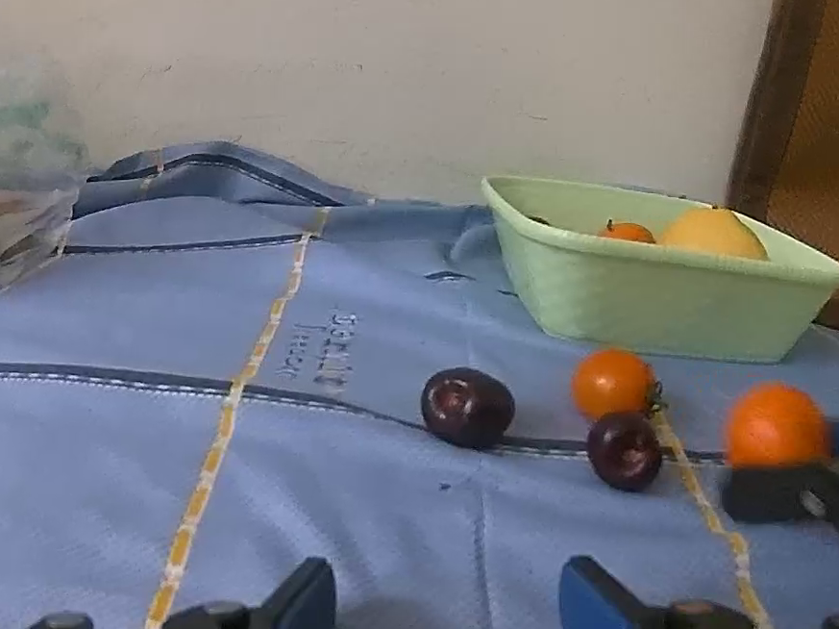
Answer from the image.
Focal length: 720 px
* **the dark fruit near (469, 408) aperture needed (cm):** 3
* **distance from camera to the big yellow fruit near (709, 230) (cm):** 33
